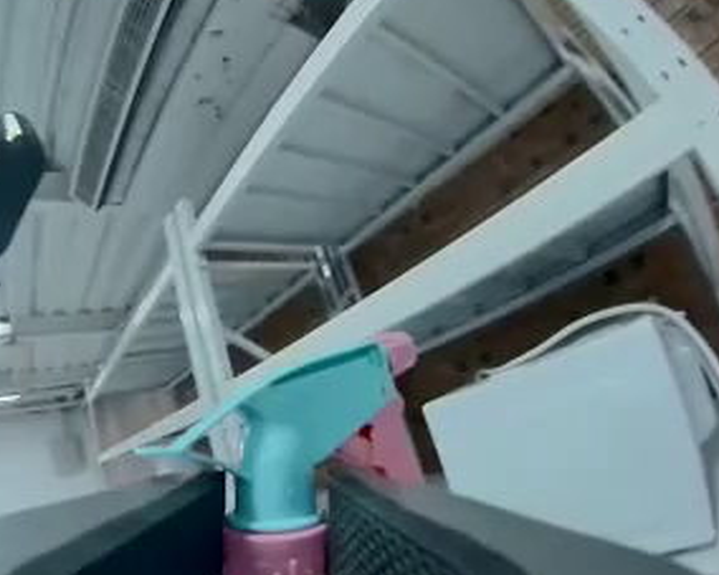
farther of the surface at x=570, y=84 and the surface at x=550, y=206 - The surface at x=570, y=84
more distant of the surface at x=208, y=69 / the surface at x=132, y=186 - The surface at x=132, y=186
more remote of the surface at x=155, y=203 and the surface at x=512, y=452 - The surface at x=155, y=203
